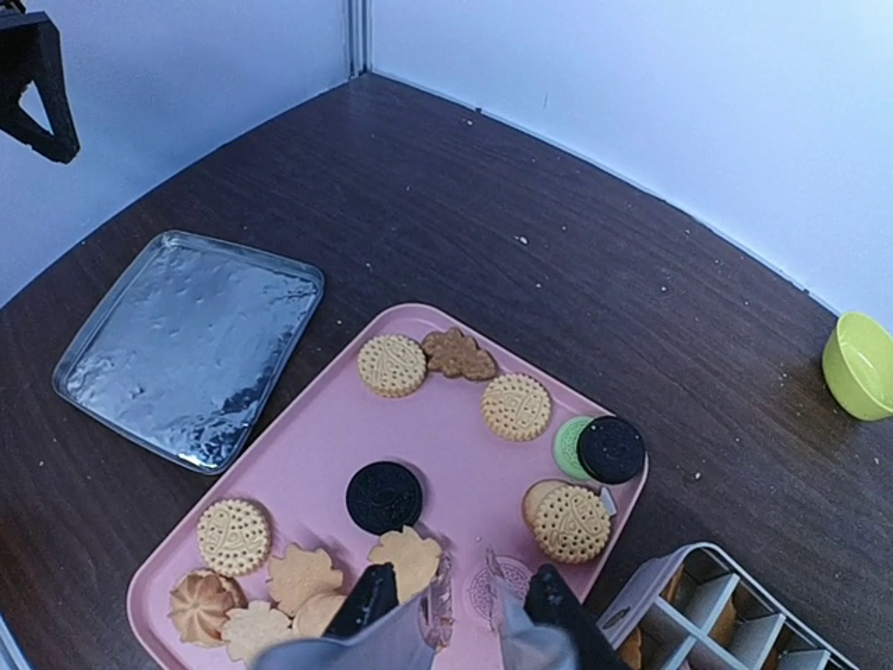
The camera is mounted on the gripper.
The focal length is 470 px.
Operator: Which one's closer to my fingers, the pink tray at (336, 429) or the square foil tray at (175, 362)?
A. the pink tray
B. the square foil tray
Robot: A
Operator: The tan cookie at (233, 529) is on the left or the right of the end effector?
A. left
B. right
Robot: A
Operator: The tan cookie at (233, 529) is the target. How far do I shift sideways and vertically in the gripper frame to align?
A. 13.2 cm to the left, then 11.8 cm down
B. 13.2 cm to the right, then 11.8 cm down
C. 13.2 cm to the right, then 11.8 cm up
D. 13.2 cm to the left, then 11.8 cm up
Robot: A
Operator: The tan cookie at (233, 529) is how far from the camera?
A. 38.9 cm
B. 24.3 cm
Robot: B
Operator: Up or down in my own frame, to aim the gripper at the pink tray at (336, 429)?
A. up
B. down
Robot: B
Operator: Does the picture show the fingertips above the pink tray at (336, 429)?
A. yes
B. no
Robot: B
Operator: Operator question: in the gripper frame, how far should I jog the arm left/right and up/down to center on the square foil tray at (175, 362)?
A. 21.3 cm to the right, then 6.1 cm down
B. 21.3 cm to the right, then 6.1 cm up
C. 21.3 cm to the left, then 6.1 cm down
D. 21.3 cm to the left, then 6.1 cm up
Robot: C
